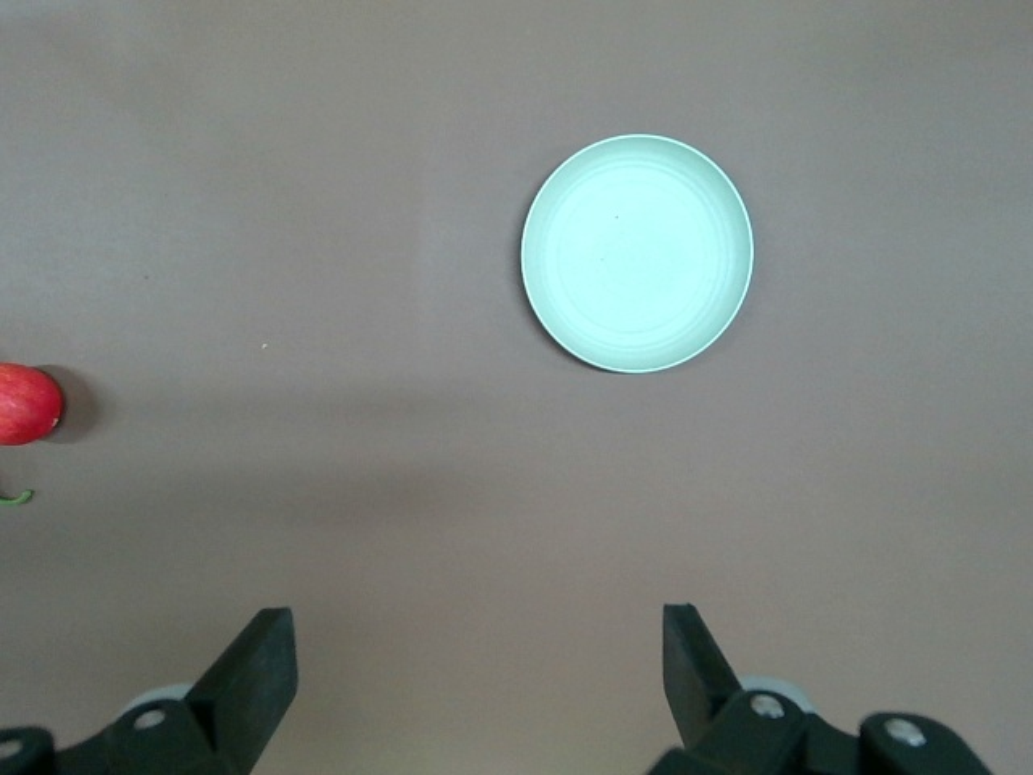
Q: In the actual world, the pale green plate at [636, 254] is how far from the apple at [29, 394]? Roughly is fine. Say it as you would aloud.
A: Fifty-nine centimetres
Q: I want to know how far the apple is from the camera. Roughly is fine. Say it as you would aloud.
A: Fifty-seven centimetres
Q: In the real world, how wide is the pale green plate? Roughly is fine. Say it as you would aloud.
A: Twenty-three centimetres
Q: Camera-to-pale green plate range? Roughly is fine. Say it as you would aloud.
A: Sixty-two centimetres
